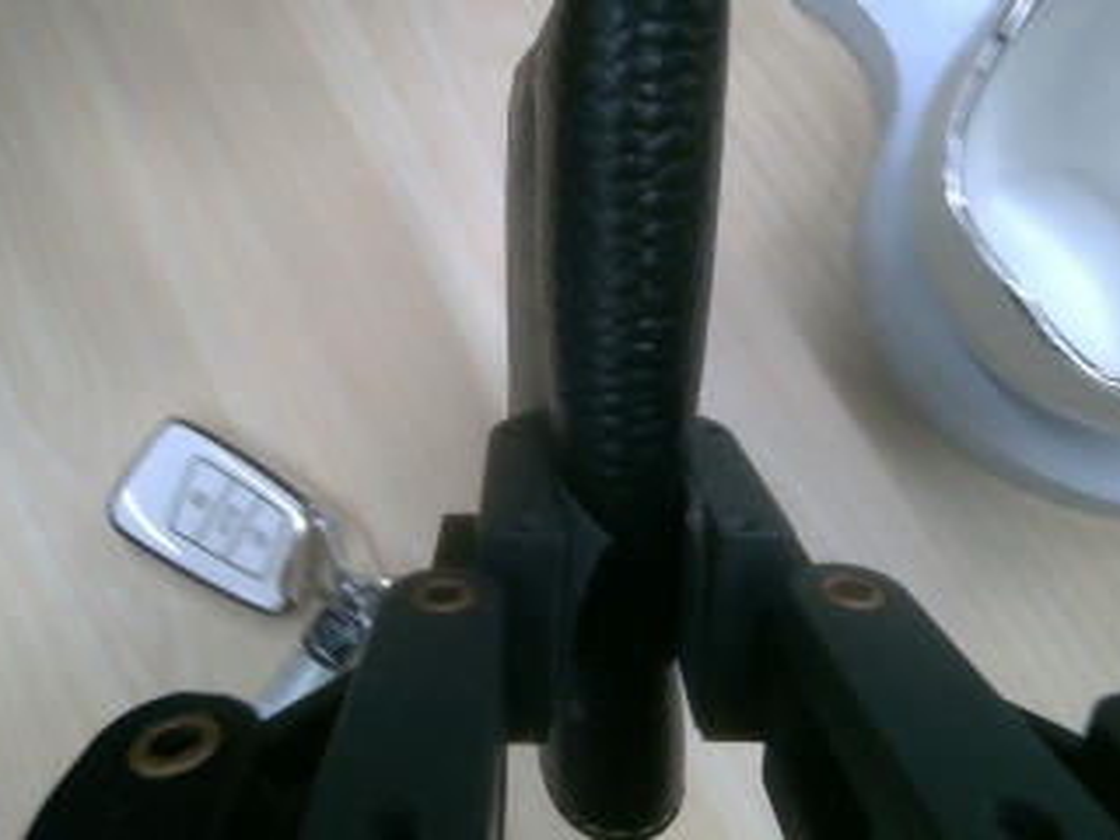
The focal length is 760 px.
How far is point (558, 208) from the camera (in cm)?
7.9
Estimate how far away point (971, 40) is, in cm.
20.0
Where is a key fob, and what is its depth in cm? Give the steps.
Pixel: (204, 509)
Edges: (131, 463), (309, 573)
Apparent span = √((309 − 131)² + (573 − 463)²) = 209 px
Real span ≈ 6.4 cm
Distance = focal length × real span ÷ apparent span = 760 × 6.4 ÷ 209 = 23.3 cm
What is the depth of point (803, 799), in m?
0.07
